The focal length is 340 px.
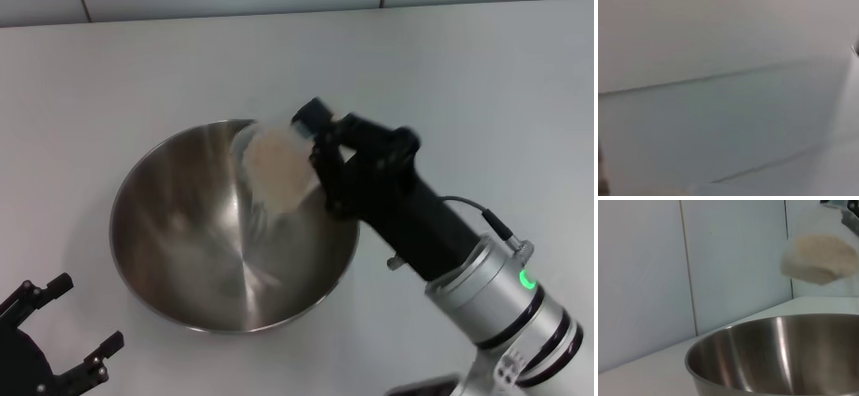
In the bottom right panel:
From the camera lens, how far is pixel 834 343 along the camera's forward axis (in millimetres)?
381

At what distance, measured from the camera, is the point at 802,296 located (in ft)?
3.171

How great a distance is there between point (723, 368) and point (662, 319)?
1.058ft

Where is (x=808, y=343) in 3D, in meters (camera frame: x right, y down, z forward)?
(0.090, 0.052, 0.394)

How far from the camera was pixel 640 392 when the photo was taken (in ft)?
1.572

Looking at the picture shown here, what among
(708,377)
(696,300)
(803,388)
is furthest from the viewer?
(696,300)

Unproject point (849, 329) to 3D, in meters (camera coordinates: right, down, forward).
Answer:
(0.129, 0.033, 0.371)

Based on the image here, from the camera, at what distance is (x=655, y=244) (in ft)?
2.083

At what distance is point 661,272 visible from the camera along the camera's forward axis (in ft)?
2.120

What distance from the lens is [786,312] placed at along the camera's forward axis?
81.0 cm

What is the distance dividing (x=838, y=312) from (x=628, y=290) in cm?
43.7

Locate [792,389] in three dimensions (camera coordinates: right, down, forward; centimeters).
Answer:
(7.0, 10.0, 38.2)

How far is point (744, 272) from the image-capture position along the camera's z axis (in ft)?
2.685

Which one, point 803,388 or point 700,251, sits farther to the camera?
point 700,251

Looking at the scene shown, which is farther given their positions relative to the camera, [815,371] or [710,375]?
[815,371]

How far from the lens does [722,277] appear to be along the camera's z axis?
76.7 cm

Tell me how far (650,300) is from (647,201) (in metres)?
0.179

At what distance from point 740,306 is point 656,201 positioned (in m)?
0.311

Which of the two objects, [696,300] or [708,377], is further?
[696,300]

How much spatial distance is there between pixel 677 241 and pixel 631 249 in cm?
10.3

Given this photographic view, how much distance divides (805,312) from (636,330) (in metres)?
0.379

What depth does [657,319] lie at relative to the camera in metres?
0.645

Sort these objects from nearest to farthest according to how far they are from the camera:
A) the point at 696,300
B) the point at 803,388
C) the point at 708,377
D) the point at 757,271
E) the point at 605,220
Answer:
the point at 708,377
the point at 803,388
the point at 605,220
the point at 696,300
the point at 757,271
